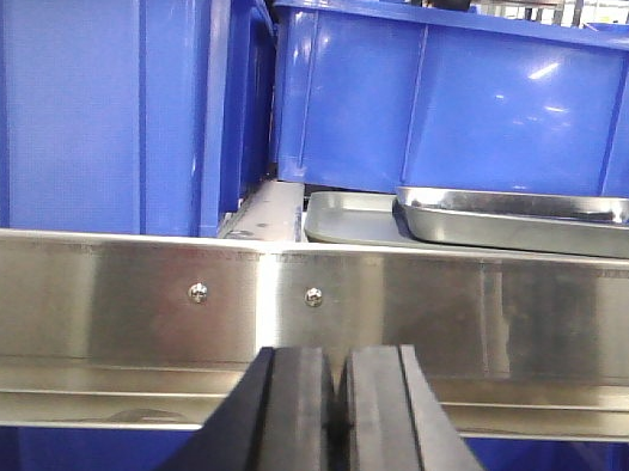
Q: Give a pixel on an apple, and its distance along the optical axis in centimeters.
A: This photo doesn't show any apple.
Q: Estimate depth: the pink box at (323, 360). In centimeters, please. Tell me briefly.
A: There isn't a pink box in this view.
